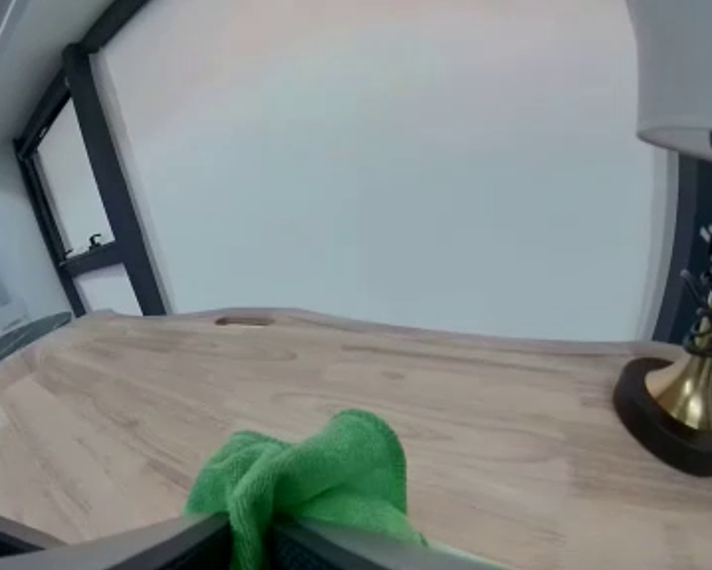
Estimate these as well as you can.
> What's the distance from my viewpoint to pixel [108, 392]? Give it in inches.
About 11.1 inches from the camera.
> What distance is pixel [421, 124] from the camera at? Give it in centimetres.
Maybe 67.0 centimetres.
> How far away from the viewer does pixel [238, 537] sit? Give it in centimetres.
Depth: 6.9 centimetres.
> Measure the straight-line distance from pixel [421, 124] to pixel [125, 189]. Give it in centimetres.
approx 104.5 centimetres
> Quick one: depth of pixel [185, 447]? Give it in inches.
The depth is 7.8 inches.
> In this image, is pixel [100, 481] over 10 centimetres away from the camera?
Yes
